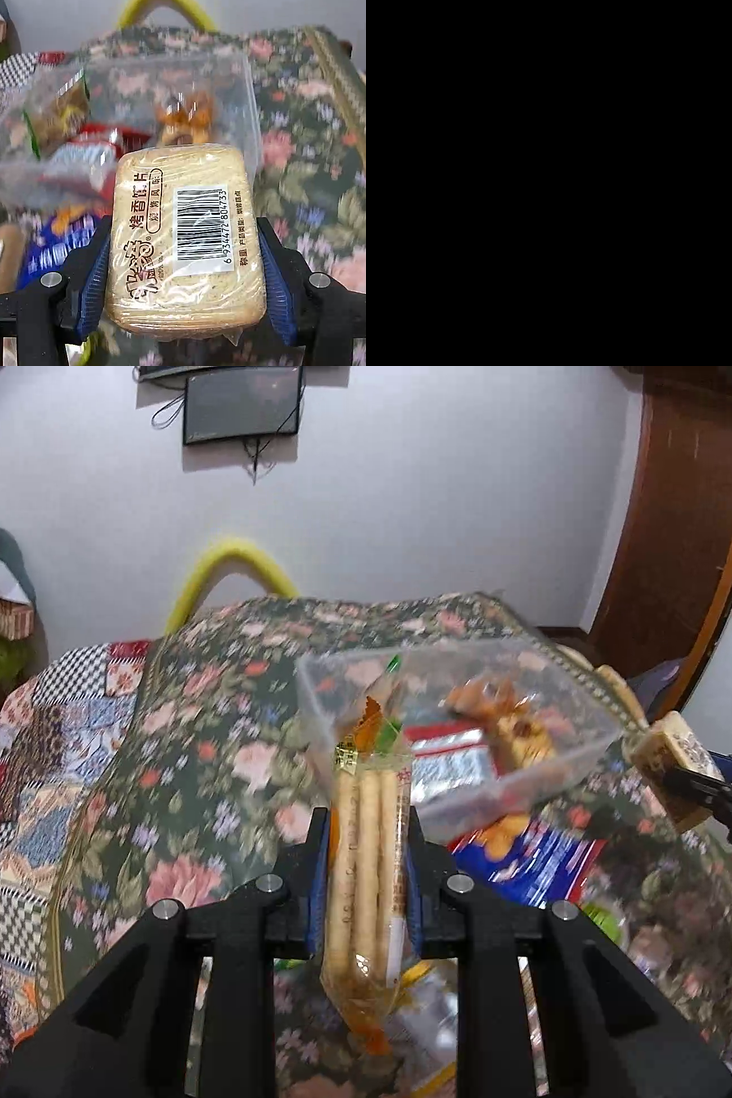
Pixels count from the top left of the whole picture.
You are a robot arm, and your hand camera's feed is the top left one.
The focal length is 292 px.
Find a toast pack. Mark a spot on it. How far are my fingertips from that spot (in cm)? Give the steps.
Where the fingertips would meet: at (185, 234), depth ~ 12.9 cm
Toast pack: at (184, 241), depth ~ 9.8 cm
Forward = object depth - fingertip depth = 9.8 - 12.9 = -3.1 cm
Right of the fingertips ~ -0.1 cm
Down from the fingertips ~ -0.6 cm
Distance = sqrt(forward**2 + right**2 + down**2) = sqrt((-3.1)**2 + (-0.1)**2 + (-0.6)**2) = 3.2 cm
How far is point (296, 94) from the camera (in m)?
0.368
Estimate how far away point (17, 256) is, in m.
0.210
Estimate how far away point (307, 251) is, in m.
0.201
